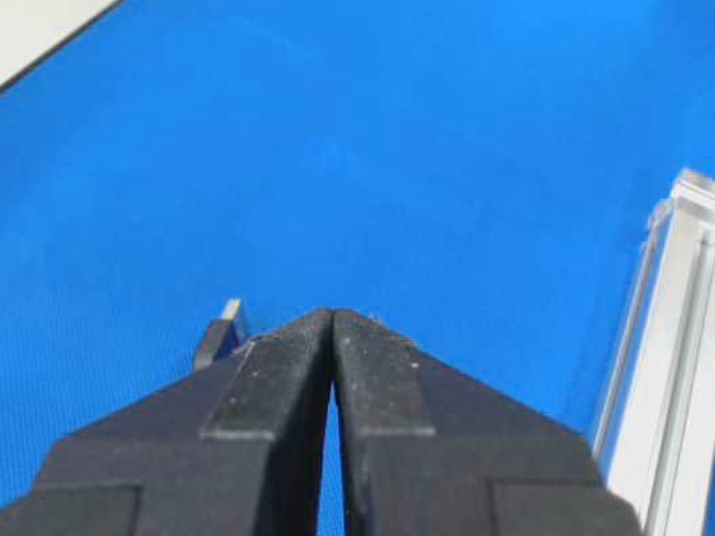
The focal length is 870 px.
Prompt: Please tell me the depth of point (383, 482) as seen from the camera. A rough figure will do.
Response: 7 cm.

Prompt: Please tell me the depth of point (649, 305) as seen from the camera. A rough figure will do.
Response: 29 cm.

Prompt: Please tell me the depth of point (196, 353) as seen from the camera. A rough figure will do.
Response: 25 cm.

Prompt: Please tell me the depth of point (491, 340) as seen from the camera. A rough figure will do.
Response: 29 cm.

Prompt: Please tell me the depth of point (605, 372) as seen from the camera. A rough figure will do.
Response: 29 cm.

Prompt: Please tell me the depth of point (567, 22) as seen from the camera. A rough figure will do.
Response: 43 cm.

